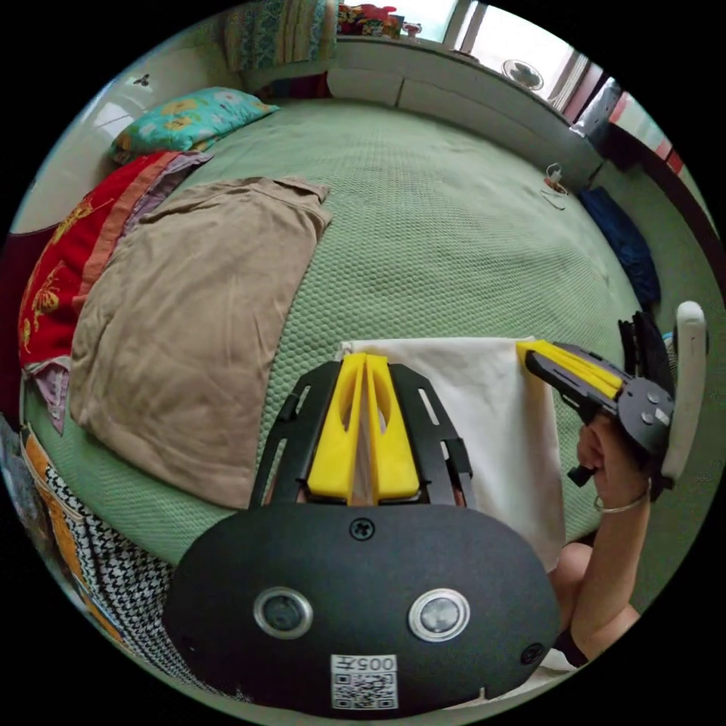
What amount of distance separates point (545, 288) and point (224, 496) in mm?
570

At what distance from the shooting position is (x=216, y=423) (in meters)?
0.17

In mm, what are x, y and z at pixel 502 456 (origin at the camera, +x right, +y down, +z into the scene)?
(163, 105, 212)

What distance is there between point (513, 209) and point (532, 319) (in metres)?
0.36

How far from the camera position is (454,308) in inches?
9.77

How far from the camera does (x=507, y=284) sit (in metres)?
0.28

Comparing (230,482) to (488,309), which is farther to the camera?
(488,309)

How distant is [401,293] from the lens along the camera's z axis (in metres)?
0.24

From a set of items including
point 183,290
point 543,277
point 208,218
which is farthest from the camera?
point 543,277

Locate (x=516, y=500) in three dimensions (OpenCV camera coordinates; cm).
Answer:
(19.9, 17.3, 20.7)

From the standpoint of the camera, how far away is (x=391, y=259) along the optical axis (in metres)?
0.25

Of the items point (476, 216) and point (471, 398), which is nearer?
point (471, 398)

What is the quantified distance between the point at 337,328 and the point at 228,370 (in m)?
0.12

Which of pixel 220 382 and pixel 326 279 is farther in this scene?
pixel 326 279

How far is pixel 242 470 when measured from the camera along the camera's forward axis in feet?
0.58

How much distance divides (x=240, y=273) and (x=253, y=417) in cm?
15.0

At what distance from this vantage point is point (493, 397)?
0.22 m

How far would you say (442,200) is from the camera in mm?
309

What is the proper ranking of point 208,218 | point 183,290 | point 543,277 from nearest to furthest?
point 183,290, point 208,218, point 543,277

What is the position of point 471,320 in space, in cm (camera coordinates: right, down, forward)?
(13.4, -6.2, 24.8)

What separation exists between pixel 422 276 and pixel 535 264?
0.27 meters

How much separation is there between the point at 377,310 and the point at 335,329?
52mm

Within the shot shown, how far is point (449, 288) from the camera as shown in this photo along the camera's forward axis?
0.25m
